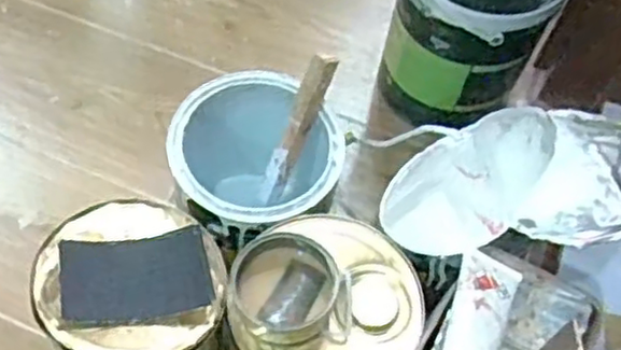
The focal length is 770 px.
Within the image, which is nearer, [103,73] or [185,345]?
[185,345]

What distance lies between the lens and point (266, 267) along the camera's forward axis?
2.119ft

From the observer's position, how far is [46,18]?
1026mm

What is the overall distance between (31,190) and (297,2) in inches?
17.29

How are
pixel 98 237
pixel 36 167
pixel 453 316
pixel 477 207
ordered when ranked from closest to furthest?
pixel 453 316 → pixel 98 237 → pixel 477 207 → pixel 36 167

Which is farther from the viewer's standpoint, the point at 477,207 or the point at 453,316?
the point at 477,207

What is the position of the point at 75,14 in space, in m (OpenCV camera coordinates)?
(-0.320, -0.219, 1.035)

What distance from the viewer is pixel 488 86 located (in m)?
0.917

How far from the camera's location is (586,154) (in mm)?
694

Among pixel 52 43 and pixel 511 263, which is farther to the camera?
pixel 52 43

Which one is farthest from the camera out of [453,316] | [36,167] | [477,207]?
[36,167]

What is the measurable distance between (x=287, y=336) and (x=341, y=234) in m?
0.110

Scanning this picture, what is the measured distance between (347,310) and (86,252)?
22.3cm

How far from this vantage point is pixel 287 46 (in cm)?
102.7

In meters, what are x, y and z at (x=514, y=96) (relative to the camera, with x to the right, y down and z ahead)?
(0.253, -0.096, 0.998)

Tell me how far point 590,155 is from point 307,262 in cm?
26.1

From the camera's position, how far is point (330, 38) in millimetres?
1032

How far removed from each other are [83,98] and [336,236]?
451mm

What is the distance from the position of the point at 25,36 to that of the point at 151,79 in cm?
18.6

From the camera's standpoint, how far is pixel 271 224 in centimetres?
68.5

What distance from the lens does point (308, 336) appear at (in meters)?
0.634

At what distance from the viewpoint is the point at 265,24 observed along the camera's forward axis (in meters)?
1.049

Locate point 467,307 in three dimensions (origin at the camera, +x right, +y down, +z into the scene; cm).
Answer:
(11.9, 10.1, 59.4)
